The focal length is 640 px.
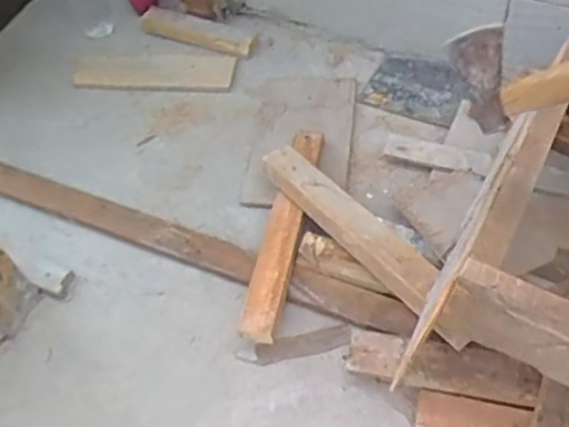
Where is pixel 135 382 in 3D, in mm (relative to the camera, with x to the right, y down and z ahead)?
(-255, 289, 1103)

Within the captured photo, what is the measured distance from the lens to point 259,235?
1.202 m

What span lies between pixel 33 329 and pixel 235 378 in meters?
0.392

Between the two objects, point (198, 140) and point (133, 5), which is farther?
point (133, 5)

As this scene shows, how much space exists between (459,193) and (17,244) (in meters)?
0.853

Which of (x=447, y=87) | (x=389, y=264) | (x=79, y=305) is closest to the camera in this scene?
(x=389, y=264)

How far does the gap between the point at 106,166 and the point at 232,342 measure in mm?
536

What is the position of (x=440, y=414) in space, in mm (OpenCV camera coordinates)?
(238, 306, 970)

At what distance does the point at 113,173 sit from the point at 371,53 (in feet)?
2.069

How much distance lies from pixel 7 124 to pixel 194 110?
17.15 inches

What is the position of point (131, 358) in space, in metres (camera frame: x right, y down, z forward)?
(-0.267, 0.253, 1.129)

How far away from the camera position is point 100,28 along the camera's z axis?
1690 millimetres

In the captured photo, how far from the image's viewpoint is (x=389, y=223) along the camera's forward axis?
119.1 centimetres

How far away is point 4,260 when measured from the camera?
1.107 m

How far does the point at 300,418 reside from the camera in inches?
40.17

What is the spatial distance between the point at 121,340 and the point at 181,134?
1.676 feet

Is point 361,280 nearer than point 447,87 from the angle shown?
Yes

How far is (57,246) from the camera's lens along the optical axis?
4.141ft

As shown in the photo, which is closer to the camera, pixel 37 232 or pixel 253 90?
pixel 37 232

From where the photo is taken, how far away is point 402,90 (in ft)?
4.497

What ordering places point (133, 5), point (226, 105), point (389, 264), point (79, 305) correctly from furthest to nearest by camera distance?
point (133, 5) → point (226, 105) → point (79, 305) → point (389, 264)

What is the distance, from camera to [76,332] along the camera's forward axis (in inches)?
45.66

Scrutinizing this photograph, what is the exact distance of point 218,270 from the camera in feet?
3.886
